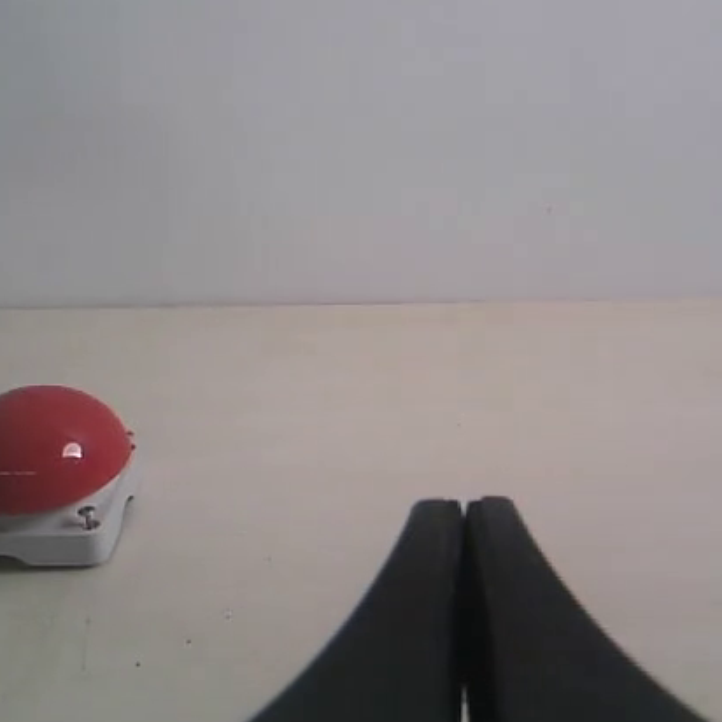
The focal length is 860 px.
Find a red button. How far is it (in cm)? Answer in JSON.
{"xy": [35, 449], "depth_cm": 43.5}
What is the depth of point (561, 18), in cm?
60.0
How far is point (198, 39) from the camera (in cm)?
60.1
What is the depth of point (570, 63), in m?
0.62
